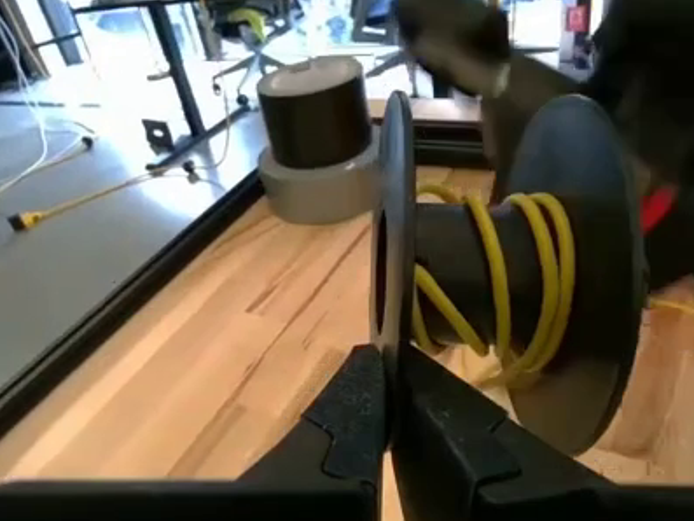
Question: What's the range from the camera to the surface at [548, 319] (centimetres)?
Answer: 11.8 centimetres

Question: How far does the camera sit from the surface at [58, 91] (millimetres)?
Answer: 3677 millimetres

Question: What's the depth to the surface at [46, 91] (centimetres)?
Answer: 366.4 centimetres

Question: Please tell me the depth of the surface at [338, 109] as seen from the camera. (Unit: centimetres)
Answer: 51.8 centimetres

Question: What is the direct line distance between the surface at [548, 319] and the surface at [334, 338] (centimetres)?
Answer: 31.2 centimetres

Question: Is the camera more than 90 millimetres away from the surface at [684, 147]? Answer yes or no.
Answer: Yes

